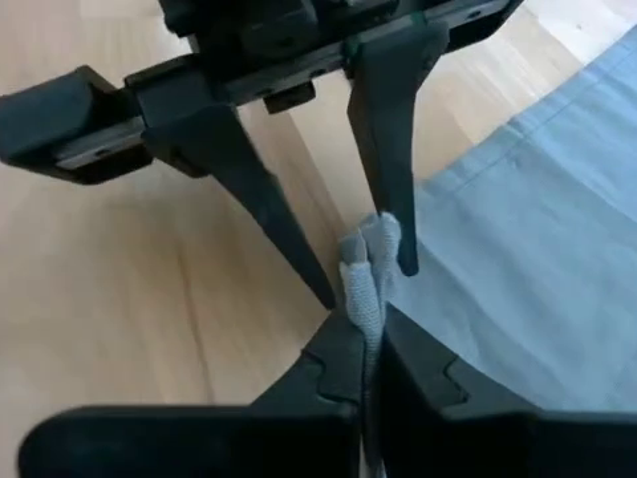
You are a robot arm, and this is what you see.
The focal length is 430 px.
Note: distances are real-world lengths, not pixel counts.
Operator: Distance of the spot at pixel (636,174) relative to the spot at pixel (443,65)?
Robot: about 13.2 cm
Operator: Tell me which of the spot at pixel (433,392) and the spot at pixel (506,167) sits nearer to the lens.
Robot: the spot at pixel (433,392)
Operator: Along the camera's optical axis, how much farther is the spot at pixel (636,174) than the spot at pixel (453,262)?
Robot: about 5.2 cm
Operator: is the camera less than 9 cm away from the spot at pixel (608,210)
Reply YES or NO.
Robot: NO
Operator: Has the spot at pixel (280,64) got more than 7 cm of space between it and the camera? Reply YES or NO.
Robot: YES
Operator: Along the viewing direction, how far away is the spot at pixel (443,65)?
Robot: about 28.0 cm
Operator: Distance of the spot at pixel (608,210) relative to the spot at pixel (433,392)?
Robot: about 21.2 cm
Operator: Checking: how far is the spot at pixel (453,262) from the spot at pixel (280,64)?
Robot: about 10.8 cm
